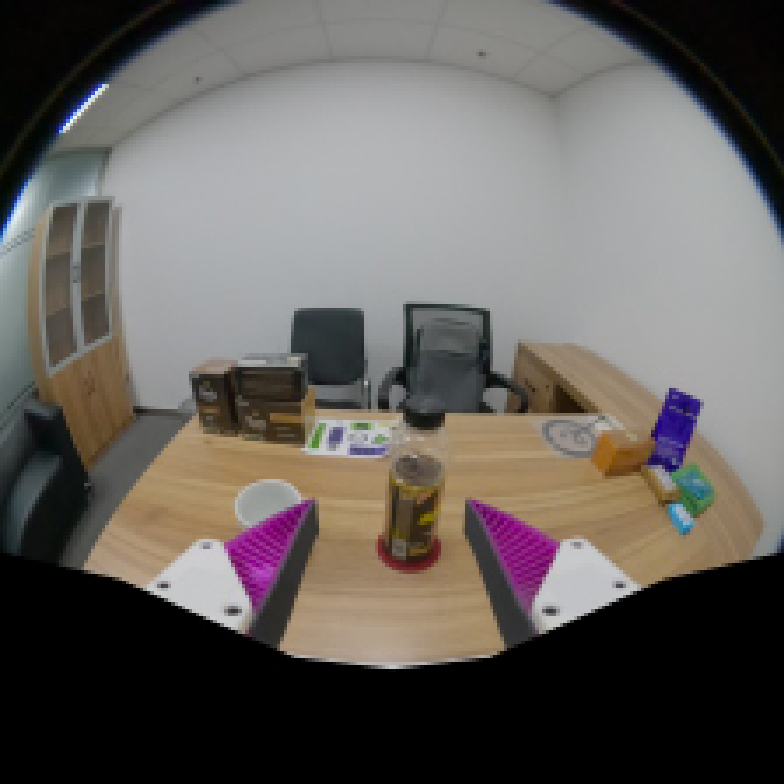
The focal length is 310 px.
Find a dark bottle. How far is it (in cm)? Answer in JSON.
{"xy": [421, 446], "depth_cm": 28.5}
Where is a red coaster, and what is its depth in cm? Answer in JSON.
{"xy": [435, 554], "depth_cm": 37.4}
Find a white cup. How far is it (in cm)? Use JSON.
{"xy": [253, 505], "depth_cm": 35.7}
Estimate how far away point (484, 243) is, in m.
1.567
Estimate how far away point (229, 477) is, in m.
0.487
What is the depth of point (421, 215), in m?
1.496
